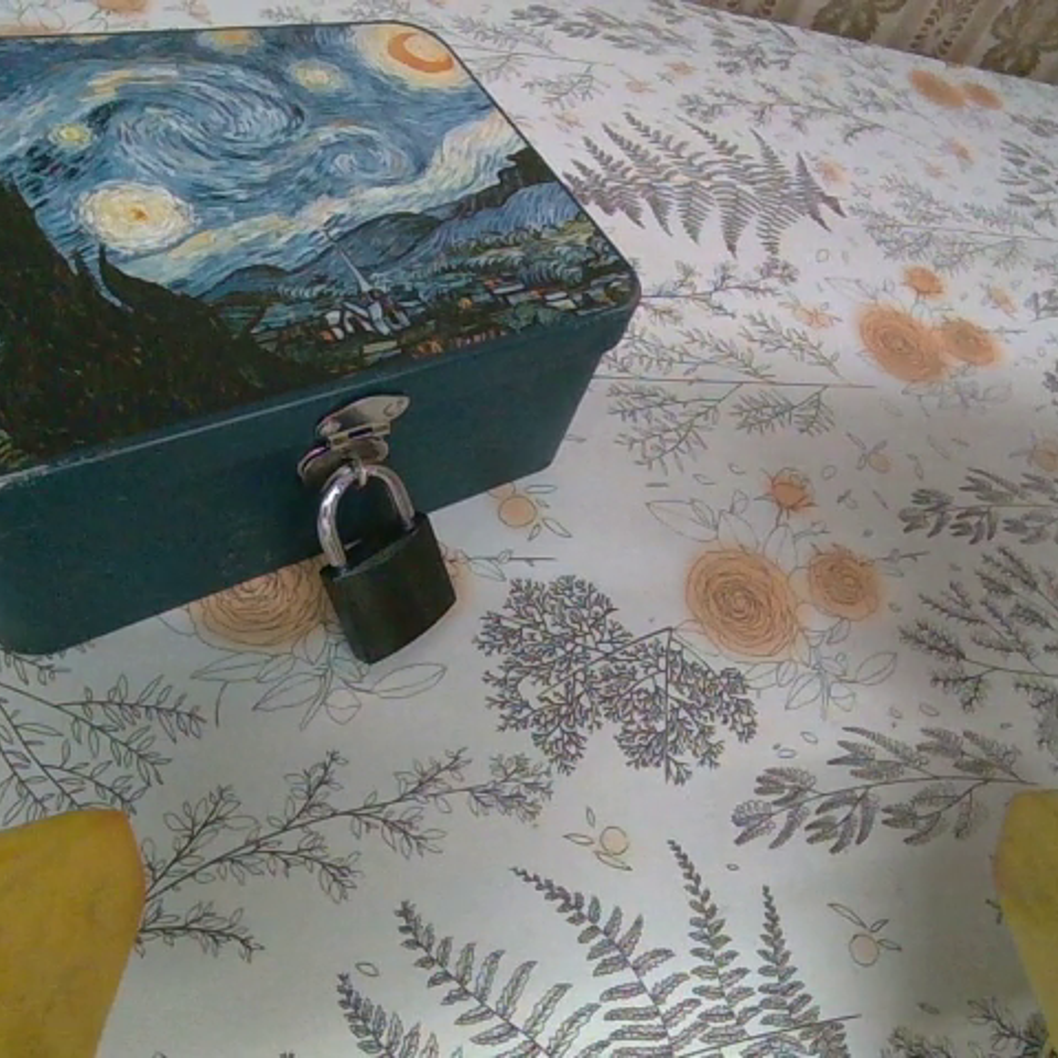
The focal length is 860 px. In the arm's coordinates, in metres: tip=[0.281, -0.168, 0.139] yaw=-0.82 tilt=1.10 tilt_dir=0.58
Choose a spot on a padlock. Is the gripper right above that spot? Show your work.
Padlock: at (389, 585)
Spot straight below the gripper: (396, 997)
Error right in the image ≈ -0.014 m
Error up in the image ≈ 0.090 m
Image right, in the arm's axes = (cos(yaw), sin(yaw)) = (cos(-0.82), sin(-0.82)) = (0.682, -0.731)
Image up, in the arm's axes = (-sin(yaw), cos(yaw)) = (0.731, 0.682)
Move = error right * image right + error up * image up = -0.014 * (0.682, -0.731) + 0.090 * (0.731, 0.682) = (0.056, 0.072) m
Goal = tip + move = (0.281, -0.168) + (0.056, 0.072) = (0.337, -0.096) m
Length of the move = sqrt(0.056^2 + 0.072^2) = 0.091 m
Lined up (within 0.02 m)? 0.091 >= 0.02, so no
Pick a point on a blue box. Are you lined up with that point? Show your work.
Blue box: at (133, 254)
Spot straight below the gripper: (396, 997)
Error right in the image ≈ -0.082 m
Error up in the image ≈ 0.131 m
Image right, in the arm's axes = (cos(yaw), sin(yaw)) = (cos(-0.82), sin(-0.82)) = (0.682, -0.731)
Image up, in the arm's axes = (-sin(yaw), cos(yaw)) = (0.731, 0.682)
Move = error right * image right + error up * image up = -0.082 * (0.682, -0.731) + 0.131 * (0.731, 0.682) = (0.040, 0.149) m
Goal = tip + move = (0.281, -0.168) + (0.040, 0.149) = (0.321, -0.019) m
Length of the move = sqrt(0.040^2 + 0.149^2) = 0.154 m
Lined up (within 0.02 m)? 0.154 >= 0.02, so no
